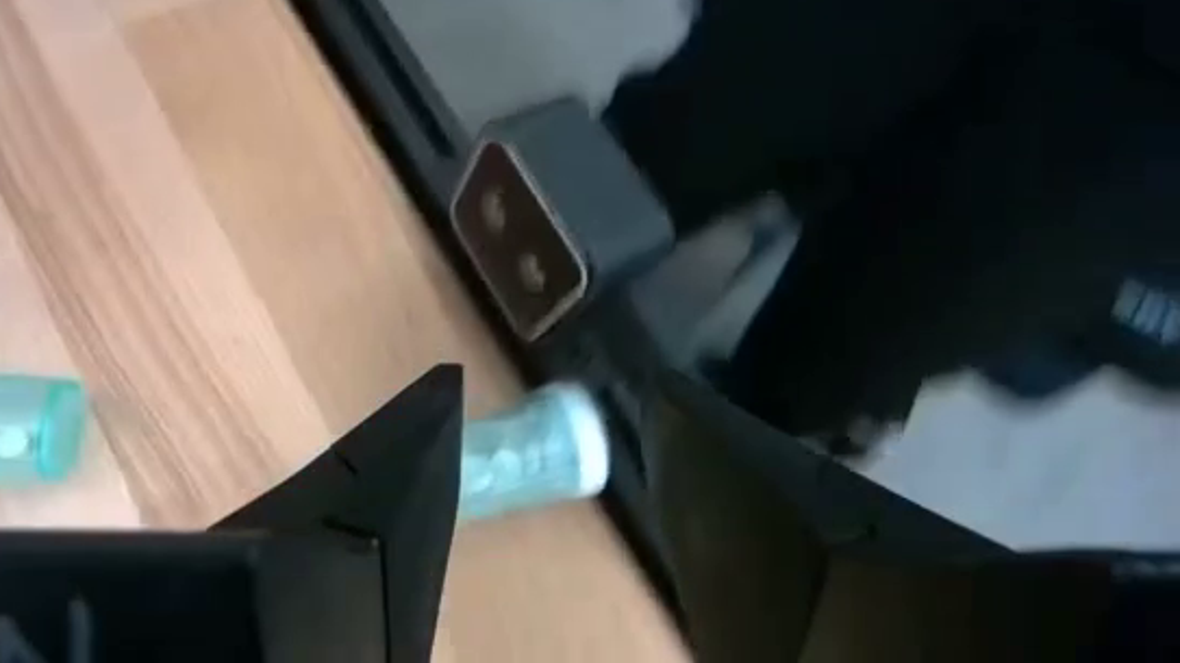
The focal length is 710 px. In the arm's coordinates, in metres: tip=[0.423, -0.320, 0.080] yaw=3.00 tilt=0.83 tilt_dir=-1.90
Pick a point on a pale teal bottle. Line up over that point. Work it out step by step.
Pale teal bottle: at (531, 451)
Spot straight below the gripper: (486, 474)
Offset right in the image: about 0.009 m
Offset up in the image: about 0.005 m
Image right, in the arm's axes = (cos(yaw), sin(yaw)) = (cos(3.00), sin(3.00)) = (-0.990, 0.141)
Image up, in the arm's axes = (-sin(yaw), cos(yaw)) = (-0.141, -0.990)
Move = offset right * image right + offset up * image up = 0.009 * (-0.990, 0.141) + 0.005 * (-0.141, -0.990) = (-0.010, -0.004) m
New position = tip + move = (0.423, -0.320) + (-0.010, -0.004) = (0.413, -0.324) m
Length of the move = sqrt((-0.010)^2 + (-0.004)^2) = 0.011 m
Already lined up (within 0.02 m)? 0.011 < 0.02, so yes
